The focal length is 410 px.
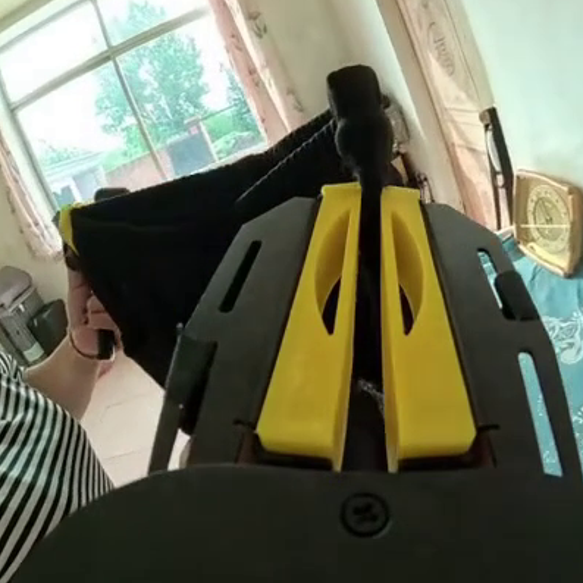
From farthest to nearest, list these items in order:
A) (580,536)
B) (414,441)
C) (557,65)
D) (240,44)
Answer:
1. (240,44)
2. (557,65)
3. (414,441)
4. (580,536)

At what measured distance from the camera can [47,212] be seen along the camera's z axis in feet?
12.444

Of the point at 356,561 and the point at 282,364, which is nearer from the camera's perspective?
the point at 356,561

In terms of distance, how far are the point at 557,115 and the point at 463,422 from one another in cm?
149.8

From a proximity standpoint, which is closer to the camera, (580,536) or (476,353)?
(580,536)

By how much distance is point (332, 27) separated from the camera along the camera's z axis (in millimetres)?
3145

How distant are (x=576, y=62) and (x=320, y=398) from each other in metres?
1.359

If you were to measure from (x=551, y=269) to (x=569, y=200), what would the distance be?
316 mm

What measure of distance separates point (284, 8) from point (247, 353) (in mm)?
3844

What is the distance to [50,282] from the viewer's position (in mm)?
3889

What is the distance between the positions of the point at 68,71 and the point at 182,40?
3.958ft

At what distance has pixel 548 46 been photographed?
976 mm

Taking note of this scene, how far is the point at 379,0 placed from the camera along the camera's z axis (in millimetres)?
2142

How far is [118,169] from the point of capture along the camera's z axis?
149.96 inches

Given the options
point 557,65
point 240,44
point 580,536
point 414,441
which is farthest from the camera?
point 240,44

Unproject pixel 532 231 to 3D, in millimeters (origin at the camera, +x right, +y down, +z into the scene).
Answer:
(988, -217, 1492)

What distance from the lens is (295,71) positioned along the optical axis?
10.888ft

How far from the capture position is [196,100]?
355.2 cm

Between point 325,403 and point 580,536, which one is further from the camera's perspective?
point 325,403

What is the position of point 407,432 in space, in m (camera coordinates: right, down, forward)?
(0.018, 0.024, 0.065)

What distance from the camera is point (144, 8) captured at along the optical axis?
314.2cm

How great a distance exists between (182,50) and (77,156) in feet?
4.869

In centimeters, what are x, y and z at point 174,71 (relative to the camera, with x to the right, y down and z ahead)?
(-117.1, -197.1, 342.2)
